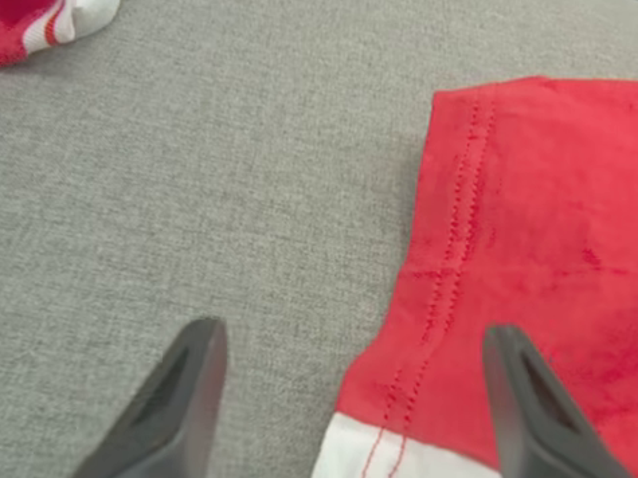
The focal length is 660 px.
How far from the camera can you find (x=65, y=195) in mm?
184

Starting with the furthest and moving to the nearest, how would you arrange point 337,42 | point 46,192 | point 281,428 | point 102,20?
point 337,42
point 102,20
point 46,192
point 281,428

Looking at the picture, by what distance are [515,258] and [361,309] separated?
0.043 m

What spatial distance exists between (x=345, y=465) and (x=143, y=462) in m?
0.072

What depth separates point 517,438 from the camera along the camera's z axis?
0.082 metres

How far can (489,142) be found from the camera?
19.0 cm

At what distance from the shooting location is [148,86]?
222 mm

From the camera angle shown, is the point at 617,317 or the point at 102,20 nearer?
the point at 617,317

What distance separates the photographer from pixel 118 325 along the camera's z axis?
0.159 metres

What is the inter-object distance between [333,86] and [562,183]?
0.312 feet

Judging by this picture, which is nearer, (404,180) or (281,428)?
(281,428)

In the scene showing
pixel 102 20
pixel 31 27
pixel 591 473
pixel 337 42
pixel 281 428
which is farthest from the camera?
pixel 337 42

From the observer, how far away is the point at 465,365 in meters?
0.153

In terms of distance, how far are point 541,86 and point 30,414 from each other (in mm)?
168

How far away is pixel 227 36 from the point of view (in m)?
0.252

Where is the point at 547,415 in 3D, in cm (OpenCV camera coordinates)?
(3.0, 2.3, 8.3)

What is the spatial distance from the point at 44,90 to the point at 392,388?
0.145 metres

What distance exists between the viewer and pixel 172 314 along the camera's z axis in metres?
0.164

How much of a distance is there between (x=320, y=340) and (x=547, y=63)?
0.187m

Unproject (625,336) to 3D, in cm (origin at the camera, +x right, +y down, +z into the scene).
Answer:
(7.7, 2.5, 16.2)

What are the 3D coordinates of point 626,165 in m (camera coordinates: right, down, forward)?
(0.087, -0.021, 0.185)

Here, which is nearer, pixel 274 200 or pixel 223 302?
pixel 223 302

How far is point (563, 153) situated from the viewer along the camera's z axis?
18.6 centimetres
